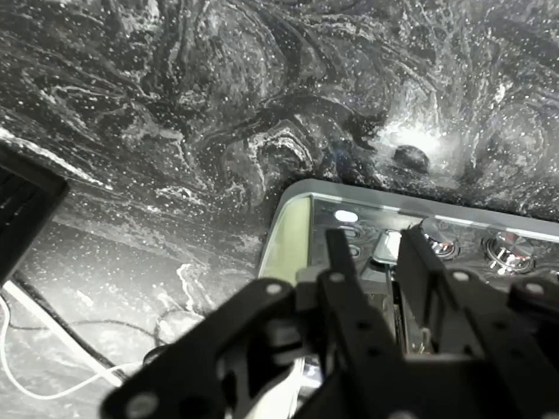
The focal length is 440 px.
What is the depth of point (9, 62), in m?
0.298
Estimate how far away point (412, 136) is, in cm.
32.0
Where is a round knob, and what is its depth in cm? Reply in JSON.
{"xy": [440, 234], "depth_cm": 31.1}
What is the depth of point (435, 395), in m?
0.085
